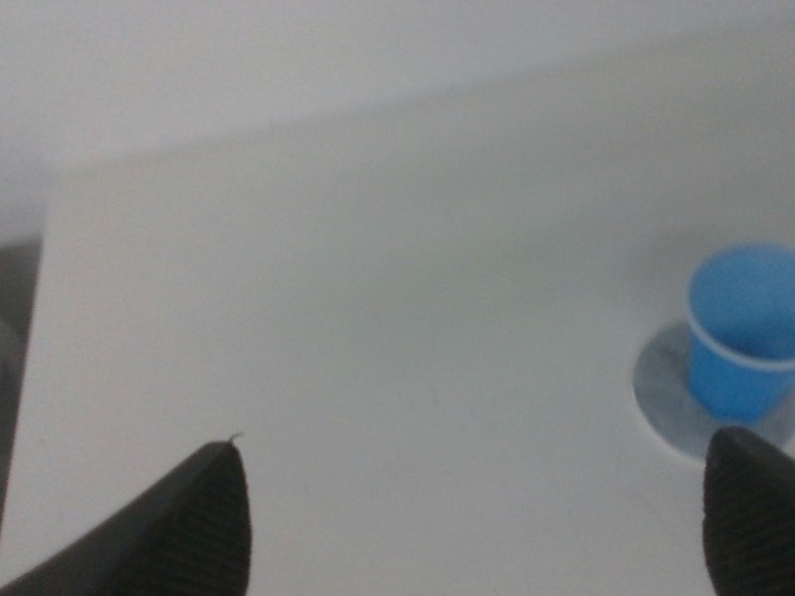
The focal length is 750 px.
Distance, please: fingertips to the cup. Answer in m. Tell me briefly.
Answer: Straight-line range from the fingertips to the cup: 0.307 metres.
